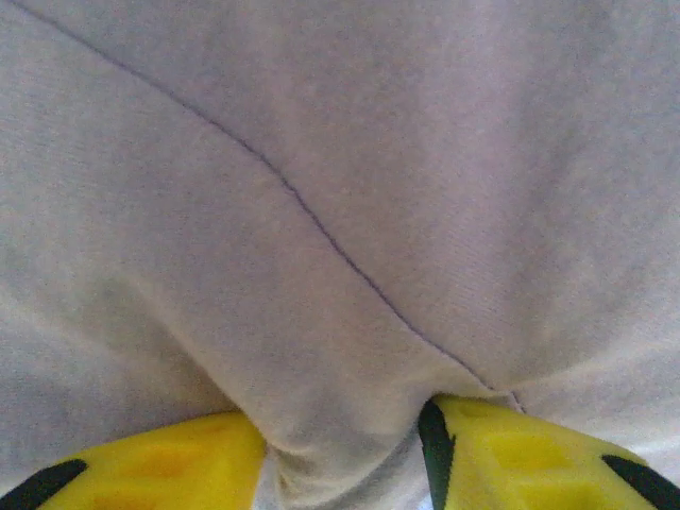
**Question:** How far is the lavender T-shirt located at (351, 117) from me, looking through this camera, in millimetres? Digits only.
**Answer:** 54

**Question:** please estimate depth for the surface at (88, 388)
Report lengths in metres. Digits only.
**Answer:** 0.077

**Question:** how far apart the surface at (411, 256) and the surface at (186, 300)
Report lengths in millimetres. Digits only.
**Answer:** 36

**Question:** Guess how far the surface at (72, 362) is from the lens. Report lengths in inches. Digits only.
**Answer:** 2.9

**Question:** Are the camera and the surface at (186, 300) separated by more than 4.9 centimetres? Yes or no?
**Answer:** Yes.

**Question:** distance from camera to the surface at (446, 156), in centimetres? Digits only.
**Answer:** 5.8

